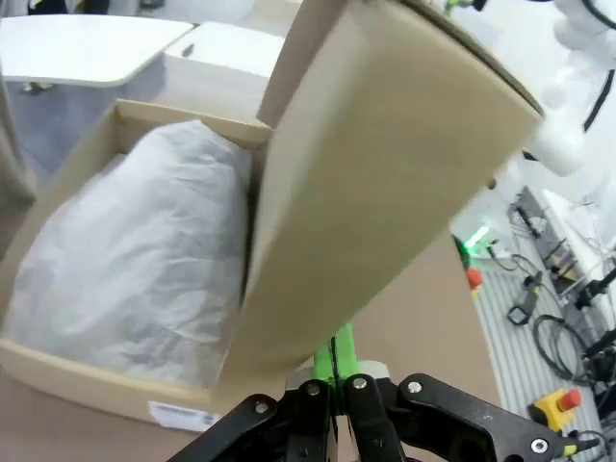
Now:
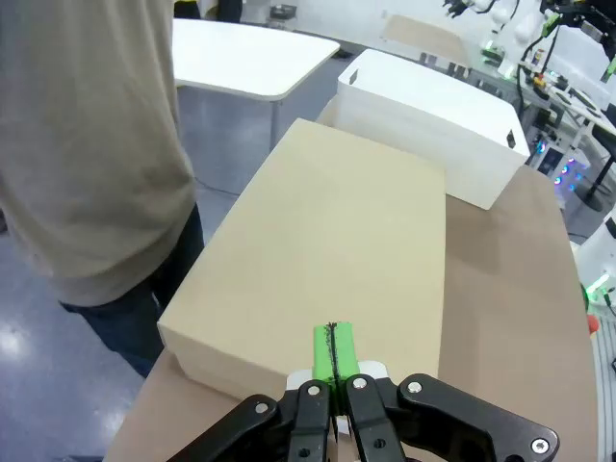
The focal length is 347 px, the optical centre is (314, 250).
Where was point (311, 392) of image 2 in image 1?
on the gripper
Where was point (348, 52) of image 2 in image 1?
hidden
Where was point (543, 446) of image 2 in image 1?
on the gripper
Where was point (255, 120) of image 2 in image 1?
hidden
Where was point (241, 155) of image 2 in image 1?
hidden
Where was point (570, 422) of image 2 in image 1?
[462, 386]
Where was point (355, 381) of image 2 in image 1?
on the gripper
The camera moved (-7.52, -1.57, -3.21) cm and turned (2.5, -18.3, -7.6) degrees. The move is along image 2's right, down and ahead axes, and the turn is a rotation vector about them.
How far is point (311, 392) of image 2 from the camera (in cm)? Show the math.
In image 1: it moves with the camera, so can't triangulate
Depth ~ 10.0 cm
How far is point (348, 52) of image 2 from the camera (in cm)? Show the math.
In image 1: hidden, so can't triangulate
Depth ~ 343.2 cm
